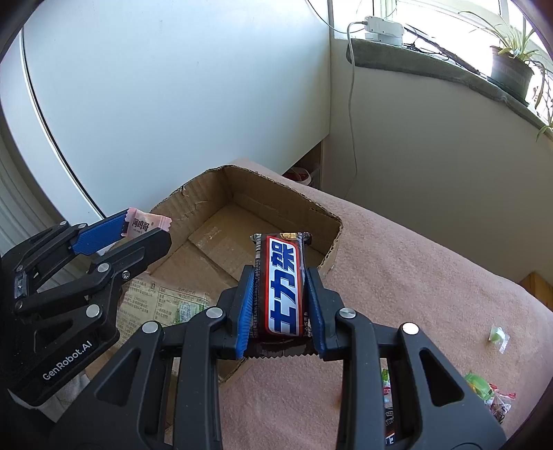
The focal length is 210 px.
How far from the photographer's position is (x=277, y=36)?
0.948 ft

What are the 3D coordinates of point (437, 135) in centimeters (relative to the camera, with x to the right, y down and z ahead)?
(40.1, -21.0, 39.4)

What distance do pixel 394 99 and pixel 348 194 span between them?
1.226 ft

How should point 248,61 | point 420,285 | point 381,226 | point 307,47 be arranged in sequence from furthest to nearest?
point 307,47, point 248,61, point 381,226, point 420,285

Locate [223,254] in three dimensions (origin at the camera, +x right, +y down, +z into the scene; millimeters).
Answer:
(-59, 39, 223)

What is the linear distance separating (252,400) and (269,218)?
0.628ft

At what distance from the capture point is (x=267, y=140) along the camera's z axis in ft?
1.366

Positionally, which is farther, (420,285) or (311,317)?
(420,285)

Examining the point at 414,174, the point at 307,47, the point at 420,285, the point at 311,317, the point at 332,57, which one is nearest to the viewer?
the point at 311,317

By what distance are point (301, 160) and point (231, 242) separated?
53.6cm

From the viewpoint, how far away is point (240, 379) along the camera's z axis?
142 millimetres

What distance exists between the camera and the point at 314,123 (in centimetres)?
53.7

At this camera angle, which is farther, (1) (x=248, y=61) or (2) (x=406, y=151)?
(2) (x=406, y=151)

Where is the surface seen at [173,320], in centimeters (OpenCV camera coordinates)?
(-8.2, 7.9, 13.9)

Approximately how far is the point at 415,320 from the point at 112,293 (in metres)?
0.234

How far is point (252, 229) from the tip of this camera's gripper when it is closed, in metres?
0.122

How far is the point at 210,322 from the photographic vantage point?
0.232 ft

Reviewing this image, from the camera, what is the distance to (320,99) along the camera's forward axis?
505mm

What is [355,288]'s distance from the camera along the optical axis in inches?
7.45

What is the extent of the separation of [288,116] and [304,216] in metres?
0.325

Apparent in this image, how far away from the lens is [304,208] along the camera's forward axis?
195 mm

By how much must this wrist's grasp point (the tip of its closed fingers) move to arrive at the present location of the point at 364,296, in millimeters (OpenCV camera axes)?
(82, 38, 54)

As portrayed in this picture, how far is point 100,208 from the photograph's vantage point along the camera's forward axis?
0.197 m

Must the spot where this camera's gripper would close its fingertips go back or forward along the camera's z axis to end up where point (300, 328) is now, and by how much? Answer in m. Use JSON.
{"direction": "back", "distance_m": 0.039}

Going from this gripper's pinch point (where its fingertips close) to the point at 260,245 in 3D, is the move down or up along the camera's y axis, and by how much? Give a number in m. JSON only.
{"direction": "up", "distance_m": 0.021}

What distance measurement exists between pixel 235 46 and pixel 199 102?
11.2cm

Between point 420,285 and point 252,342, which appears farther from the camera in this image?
point 420,285
